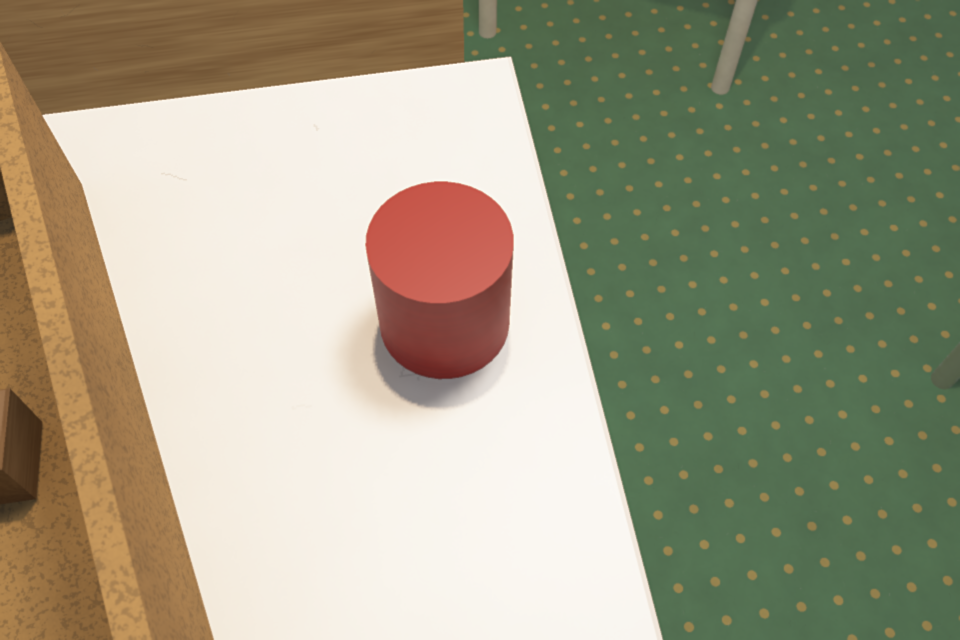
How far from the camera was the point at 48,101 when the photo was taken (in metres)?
0.635

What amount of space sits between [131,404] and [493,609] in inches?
4.91

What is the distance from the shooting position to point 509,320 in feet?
1.058

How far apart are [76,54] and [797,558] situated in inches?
35.87

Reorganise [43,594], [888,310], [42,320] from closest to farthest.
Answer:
[42,320]
[43,594]
[888,310]

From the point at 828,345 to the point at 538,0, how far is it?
74.3 centimetres

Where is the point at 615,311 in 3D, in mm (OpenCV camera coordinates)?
(181, -11, 1266)

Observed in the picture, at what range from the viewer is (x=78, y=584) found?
28.1cm

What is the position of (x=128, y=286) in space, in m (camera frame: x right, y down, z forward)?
(-0.125, -0.012, 0.337)

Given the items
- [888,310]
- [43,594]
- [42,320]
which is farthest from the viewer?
[888,310]

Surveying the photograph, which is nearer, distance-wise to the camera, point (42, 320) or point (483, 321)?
point (42, 320)

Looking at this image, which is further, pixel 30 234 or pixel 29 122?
pixel 29 122

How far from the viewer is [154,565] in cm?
23.3

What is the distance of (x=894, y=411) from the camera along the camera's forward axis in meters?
1.192

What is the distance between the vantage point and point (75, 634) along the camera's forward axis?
0.273 metres

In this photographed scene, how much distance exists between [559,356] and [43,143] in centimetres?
18.3

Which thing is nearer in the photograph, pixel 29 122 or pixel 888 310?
pixel 29 122

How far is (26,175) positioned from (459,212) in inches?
4.89

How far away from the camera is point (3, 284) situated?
33.4 cm

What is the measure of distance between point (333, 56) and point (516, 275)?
0.362 m

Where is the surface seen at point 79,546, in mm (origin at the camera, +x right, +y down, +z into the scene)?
(-121, 68, 286)

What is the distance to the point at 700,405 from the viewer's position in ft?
3.925

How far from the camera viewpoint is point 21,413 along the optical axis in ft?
0.954
